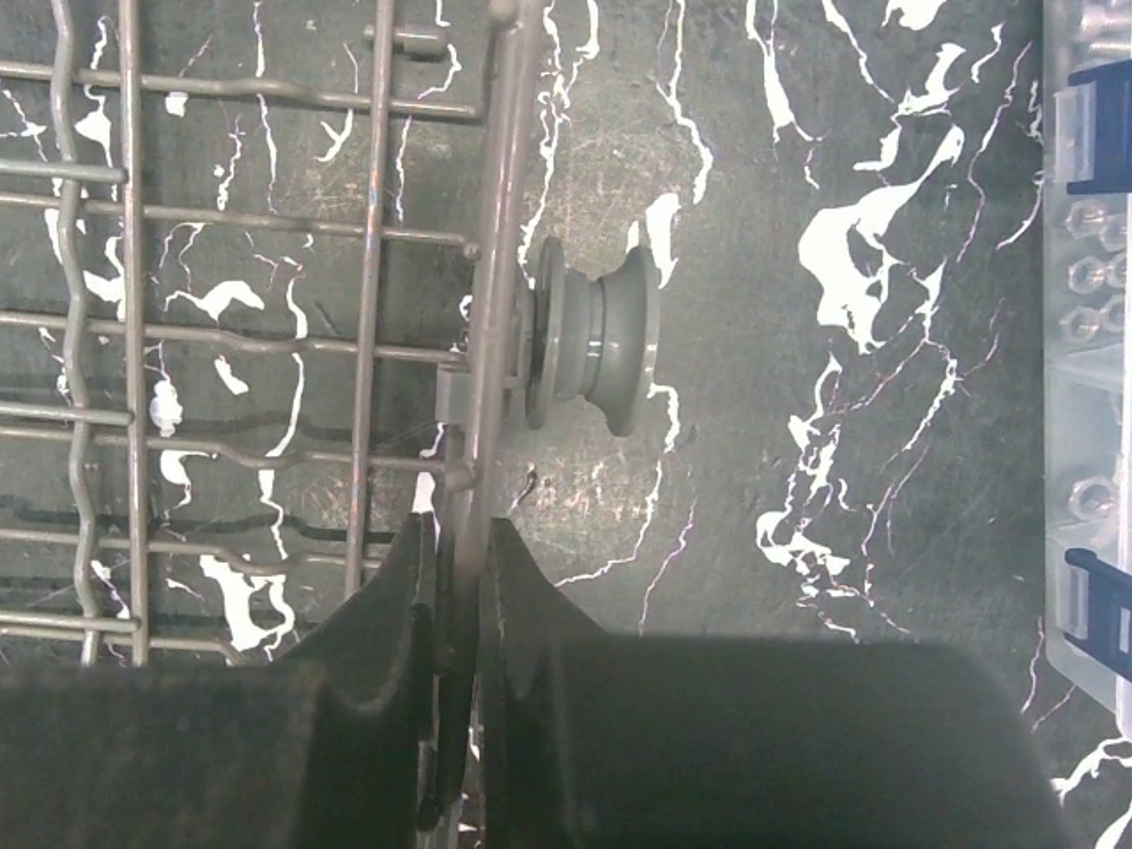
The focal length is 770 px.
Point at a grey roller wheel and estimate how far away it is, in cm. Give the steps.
Location: (593, 313)
Edge pixels: (533, 334), (657, 342)
Span in pixels = sqrt((657 - 533)**2 + (342 - 334)**2) = 124 px
Real span ~ 2.5 cm
Distance = focal length * real span / span in pixels = 770 * 2.5 / 124 = 15.5 cm
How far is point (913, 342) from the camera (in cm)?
20.5
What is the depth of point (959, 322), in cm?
20.4
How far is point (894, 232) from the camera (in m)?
0.197
